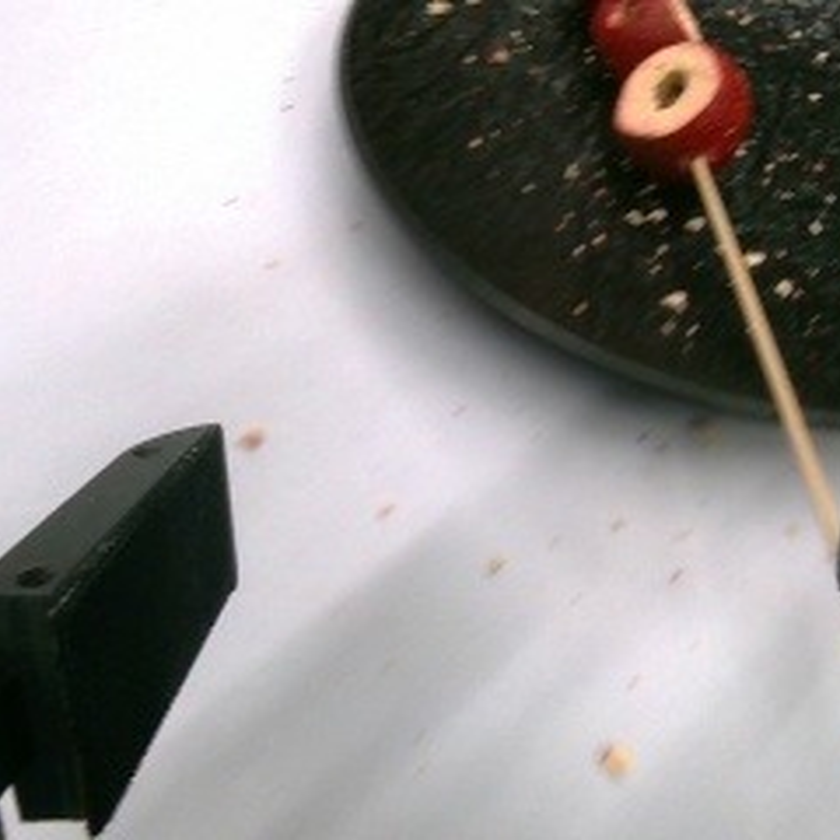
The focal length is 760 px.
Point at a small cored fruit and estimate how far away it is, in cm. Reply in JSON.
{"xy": [684, 110], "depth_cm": 17.7}
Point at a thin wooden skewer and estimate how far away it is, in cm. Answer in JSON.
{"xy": [785, 404], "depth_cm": 14.5}
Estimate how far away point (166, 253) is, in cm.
18.1
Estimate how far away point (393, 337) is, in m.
0.17
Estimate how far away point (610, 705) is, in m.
0.14
